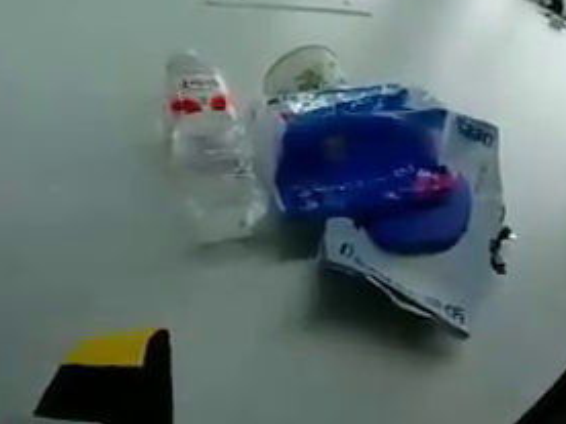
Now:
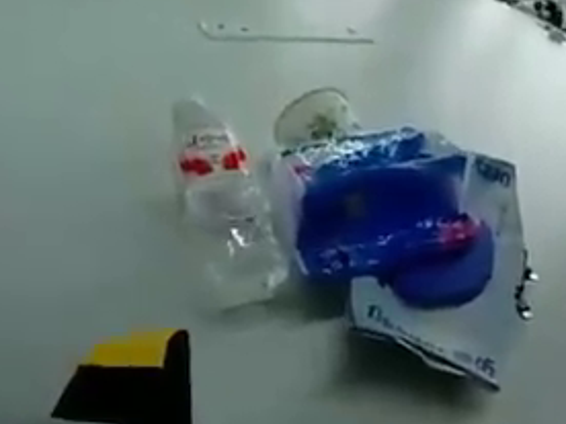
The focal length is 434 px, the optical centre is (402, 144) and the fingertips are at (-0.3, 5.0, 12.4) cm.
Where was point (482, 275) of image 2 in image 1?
[458, 227]
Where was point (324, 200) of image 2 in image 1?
[304, 140]
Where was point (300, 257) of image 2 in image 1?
[278, 194]
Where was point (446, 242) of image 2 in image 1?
[422, 191]
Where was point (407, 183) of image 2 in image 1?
[386, 130]
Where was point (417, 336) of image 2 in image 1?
[388, 277]
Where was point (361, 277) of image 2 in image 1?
[337, 218]
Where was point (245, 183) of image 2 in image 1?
[230, 124]
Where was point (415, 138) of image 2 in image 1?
[398, 93]
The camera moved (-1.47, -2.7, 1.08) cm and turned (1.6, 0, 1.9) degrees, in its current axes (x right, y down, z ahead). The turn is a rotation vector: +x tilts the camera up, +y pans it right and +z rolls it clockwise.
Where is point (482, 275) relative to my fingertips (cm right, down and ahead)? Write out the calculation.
Same point in image 1: (458, 227)
Lens distortion: too large to triangulate
Depth by eye ≈ 30.0 cm
Right of the camera ≈ 5.8 cm
Down from the camera ≈ 9.5 cm
Offset = (right, down, depth) − fingertips = (5.8, 9.5, 30.0) − (-0.3, 5.0, 12.4) = (6.1, 4.5, 17.6) cm
Would the fingertips close on that exact spot? no
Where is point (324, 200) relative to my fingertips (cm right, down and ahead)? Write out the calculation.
Same point in image 1: (304, 140)
Lens distortion: small
With the camera's turn undone = (304, 140) rotated by (-1.6, 0, -1.9) degrees = (304, 155)
Disparity in y = 155 − 200 = -45 px
Pixels from centre = 155 − 144 = 11 px
Depth = (focal length × move down − pixels from centre × move ahead) / disparity = (434 × (-2.7) − 11 × 1.08) / (-45) = (-1171.8 − 11.88) / (-45) = -1183.68 / (-45) = 26.3 cm
Right of the camera ≈ -4.8 cm
Down from the camera ≈ 3.5 cm
Offset = (right, down, depth) − fingertips = (-4.8, 3.5, 26.3) − (-0.3, 5.0, 12.4) = (-4.5, -1.5, 13.9) cm
Would the fingertips close on that exact spot? no
